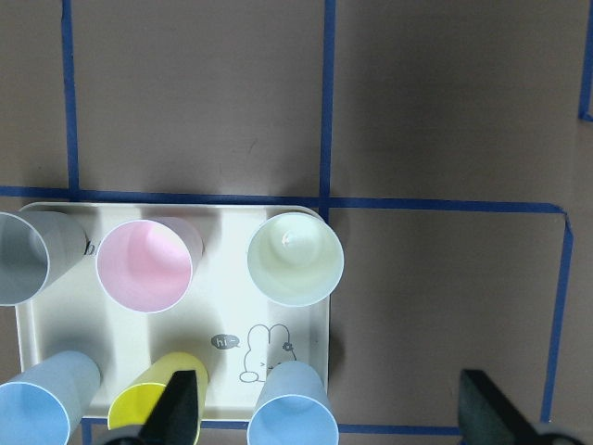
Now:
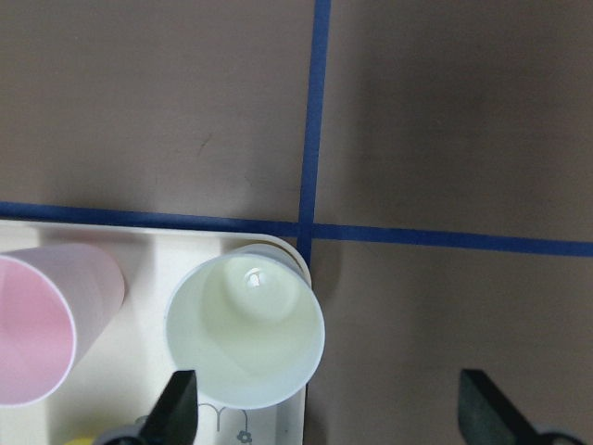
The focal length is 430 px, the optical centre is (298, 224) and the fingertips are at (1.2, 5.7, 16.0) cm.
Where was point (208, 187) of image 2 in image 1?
[256, 175]
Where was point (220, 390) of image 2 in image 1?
[277, 298]
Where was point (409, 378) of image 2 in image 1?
[400, 301]
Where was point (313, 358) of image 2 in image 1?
[335, 278]
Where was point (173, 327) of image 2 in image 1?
[250, 263]
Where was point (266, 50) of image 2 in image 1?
[291, 80]
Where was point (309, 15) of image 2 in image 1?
[320, 54]
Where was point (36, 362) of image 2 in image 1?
[155, 292]
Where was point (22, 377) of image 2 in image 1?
[150, 300]
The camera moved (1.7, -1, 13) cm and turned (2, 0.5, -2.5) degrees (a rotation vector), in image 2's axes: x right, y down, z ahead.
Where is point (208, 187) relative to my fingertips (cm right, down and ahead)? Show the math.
In image 1: (256, 175)
Lens distortion: small
Without the rotation = (256, 175) rotated by (-2, -0.5, 2.5) degrees = (254, 188)
Disparity in x = 254 − 208 = 46 px
Pixels from centre = 254 − 298 = -44 px
Depth = (focal length × move right − pixels from centre × move ahead) ÷ disparity = (430 × 1.7 − (-44) × 13) ÷ 46 = (731 − (-572)) ÷ 46 = 1303 ÷ 46 = 28.3 cm
Right of the camera = (x − centre x) × depth ÷ focal length = (208 − 298) × 28.3 ÷ 430 = -5.9 cm
Down from the camera = (y − centre y) × depth ÷ focal length = (187 − 224) × 28.3 ÷ 430 = -2.4 cm
From the fingertips = (right, down, depth) − fingertips = (-5.9, -2.4, 28.3) − (1.2, 5.7, 16.0) = (-7.1, -8.1, 12.3) cm
Would the fingertips close on that exact spot? no
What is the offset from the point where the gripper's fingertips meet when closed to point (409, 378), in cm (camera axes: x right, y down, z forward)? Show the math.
In image 1: (400, 301)
Lens distortion: small
Without the rotation = (400, 301) rotated by (-2, -0.5, 2.5) degrees = (393, 321)
Disparity in y = 321 − 378 = -57 px
Pixels from centre = 321 − 224 = 97 px
Depth = (focal length × move down − pixels from centre × move ahead) ÷ disparity = (430 × (-1) − 97 × 13) ÷ (-57) = (-430 − 1261) ÷ (-57) = -1691 ÷ (-57) = 29.7 cm
Right of the camera = (x − centre x) × depth ÷ focal length = (409 − 298) × 29.7 ÷ 430 = 7.7 cm
Down from the camera = (y − centre y) × depth ÷ focal length = (378 − 224) × 29.7 ÷ 430 = 10.6 cm
From the fingertips = (right, down, depth) − fingertips = (7.7, 10.6, 29.7) − (1.2, 5.7, 16.0) = (6.5, 4.9, 13.7) cm
Would the fingertips close on that exact spot? no
